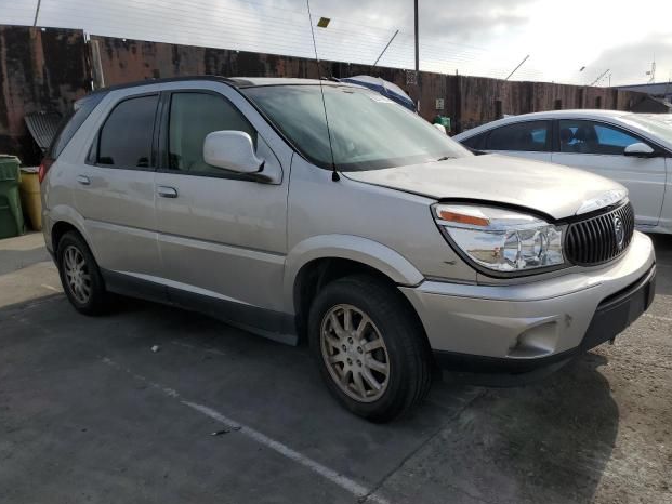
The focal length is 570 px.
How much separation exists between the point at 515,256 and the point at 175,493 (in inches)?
70.4

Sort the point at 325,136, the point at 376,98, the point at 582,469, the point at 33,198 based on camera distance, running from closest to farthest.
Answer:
the point at 582,469 → the point at 325,136 → the point at 376,98 → the point at 33,198

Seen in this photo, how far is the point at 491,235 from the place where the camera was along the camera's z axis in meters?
2.43

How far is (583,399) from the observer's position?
3091mm

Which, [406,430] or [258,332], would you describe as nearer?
[406,430]

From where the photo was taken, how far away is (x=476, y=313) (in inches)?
95.8

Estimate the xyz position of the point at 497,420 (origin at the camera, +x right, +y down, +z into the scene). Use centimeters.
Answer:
(83, 87, 294)

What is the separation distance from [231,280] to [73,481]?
1341 mm

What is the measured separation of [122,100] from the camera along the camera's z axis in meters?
4.25

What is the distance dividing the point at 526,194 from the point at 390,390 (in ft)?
3.73

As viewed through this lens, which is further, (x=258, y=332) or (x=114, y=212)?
(x=114, y=212)

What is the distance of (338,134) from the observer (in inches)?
129

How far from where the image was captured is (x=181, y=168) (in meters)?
3.64

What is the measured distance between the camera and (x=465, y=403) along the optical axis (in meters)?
3.12

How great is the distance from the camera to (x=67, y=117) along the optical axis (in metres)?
4.83

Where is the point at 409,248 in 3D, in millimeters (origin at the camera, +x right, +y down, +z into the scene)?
(332, -17, 2567)

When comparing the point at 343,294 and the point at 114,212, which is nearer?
the point at 343,294

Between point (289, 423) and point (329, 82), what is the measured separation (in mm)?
2347

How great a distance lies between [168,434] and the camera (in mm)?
2944

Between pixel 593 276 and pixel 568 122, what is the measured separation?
169 inches

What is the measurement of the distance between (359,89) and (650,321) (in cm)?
272

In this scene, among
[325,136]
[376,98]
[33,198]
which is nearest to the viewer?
[325,136]

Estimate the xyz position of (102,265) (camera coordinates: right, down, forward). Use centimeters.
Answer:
(-182, 11, 443)
